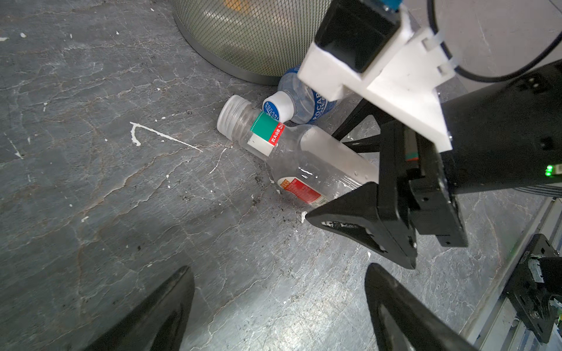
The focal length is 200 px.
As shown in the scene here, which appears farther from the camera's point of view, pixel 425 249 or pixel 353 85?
pixel 425 249

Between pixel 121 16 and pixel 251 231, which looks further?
pixel 121 16

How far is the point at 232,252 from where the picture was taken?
18.0 cm

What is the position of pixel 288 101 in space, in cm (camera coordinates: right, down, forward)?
(0.8, -6.4, 20.9)

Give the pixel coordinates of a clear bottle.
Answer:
(303,164)

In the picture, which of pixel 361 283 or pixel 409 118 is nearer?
pixel 409 118

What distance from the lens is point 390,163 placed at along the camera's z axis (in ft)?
0.377

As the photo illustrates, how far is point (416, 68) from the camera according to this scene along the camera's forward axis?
0.321 ft

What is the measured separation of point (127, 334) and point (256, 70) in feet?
0.802

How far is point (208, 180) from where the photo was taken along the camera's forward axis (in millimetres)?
196

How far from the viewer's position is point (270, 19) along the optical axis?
194mm

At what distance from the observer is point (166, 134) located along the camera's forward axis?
7.76 inches

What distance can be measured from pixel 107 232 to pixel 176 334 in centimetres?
11.8

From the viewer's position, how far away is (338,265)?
0.697 ft

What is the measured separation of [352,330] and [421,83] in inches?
8.32

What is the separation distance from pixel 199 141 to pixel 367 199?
6.70 inches

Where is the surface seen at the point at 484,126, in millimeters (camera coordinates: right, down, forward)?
(106, -19, 102)

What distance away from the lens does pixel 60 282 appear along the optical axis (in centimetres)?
13.5
